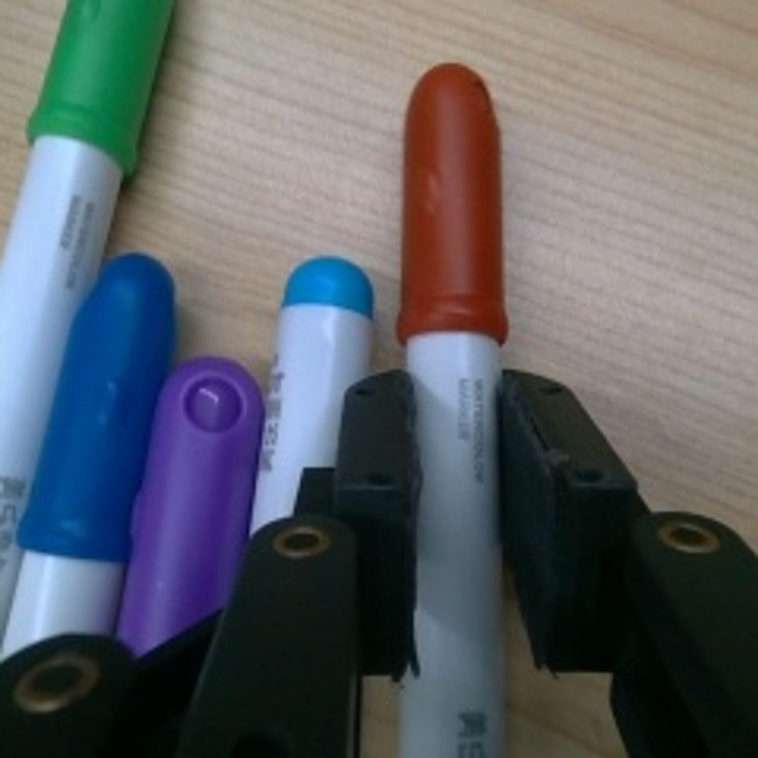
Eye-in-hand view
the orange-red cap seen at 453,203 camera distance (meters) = 0.088
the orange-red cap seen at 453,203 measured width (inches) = 0.5
